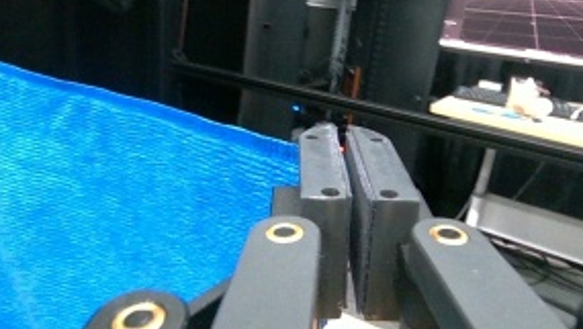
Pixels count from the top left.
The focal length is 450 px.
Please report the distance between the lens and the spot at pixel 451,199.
1.98 m
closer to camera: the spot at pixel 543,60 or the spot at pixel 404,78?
The spot at pixel 543,60
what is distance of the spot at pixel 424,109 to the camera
1.49 m
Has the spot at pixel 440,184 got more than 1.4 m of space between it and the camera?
Yes
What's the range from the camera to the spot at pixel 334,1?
2.04 m
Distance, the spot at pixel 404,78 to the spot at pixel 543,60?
0.47 m
